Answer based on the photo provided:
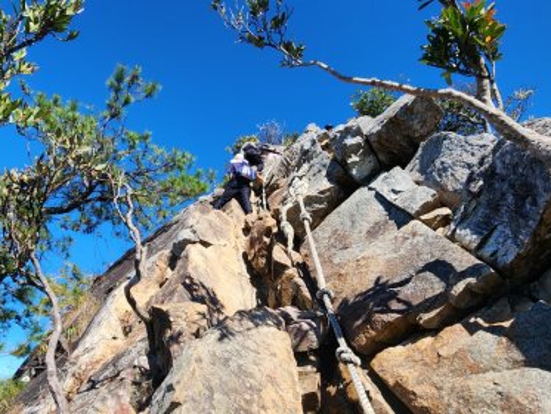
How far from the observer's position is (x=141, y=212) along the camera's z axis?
1163 cm

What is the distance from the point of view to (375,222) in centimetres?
678

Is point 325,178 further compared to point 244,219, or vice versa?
point 244,219

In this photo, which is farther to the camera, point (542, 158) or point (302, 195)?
point (302, 195)

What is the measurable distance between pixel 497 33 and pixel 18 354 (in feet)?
33.2

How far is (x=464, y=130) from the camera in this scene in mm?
15087

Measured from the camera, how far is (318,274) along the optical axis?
5.91 metres

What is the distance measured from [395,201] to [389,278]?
5.15 ft

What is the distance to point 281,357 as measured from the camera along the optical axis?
4.71 meters

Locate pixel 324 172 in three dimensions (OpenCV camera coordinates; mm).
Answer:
(866, -634, 8810)

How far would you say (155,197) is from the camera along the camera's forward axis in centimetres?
1177

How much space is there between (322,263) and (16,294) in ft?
23.3

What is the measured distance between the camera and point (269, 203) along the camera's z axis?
11.2m

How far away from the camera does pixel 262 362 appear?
4444 millimetres

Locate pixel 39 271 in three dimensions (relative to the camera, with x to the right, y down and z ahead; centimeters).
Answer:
(-338, 92, 640)

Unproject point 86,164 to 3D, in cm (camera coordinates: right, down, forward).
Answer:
(-297, -66, 713)

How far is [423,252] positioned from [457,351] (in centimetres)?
141

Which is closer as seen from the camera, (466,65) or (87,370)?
(466,65)

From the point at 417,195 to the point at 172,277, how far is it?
4013mm

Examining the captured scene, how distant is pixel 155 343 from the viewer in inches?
238

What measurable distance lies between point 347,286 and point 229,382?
2278 mm

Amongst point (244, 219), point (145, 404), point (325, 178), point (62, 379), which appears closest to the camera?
point (145, 404)

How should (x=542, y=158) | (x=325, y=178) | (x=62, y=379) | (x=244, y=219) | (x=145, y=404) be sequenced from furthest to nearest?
(x=244, y=219) → (x=325, y=178) → (x=62, y=379) → (x=145, y=404) → (x=542, y=158)
